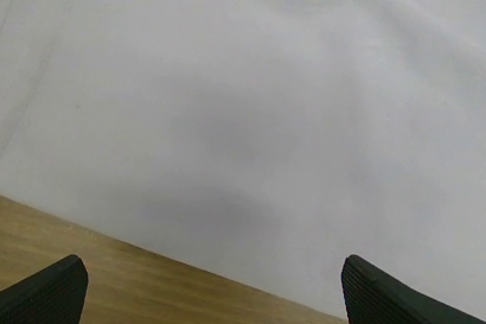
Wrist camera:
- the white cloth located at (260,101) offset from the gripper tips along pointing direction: 0.073 m
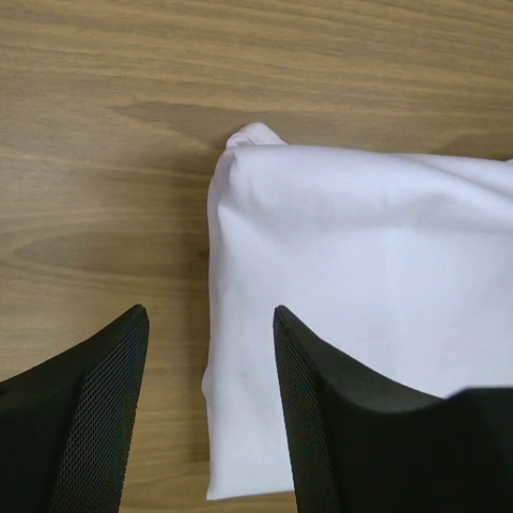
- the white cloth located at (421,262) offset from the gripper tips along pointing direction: 0.064 m
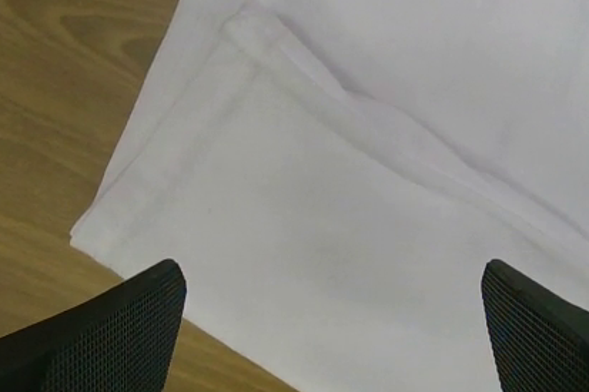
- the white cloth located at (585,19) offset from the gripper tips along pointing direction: 0.103 m
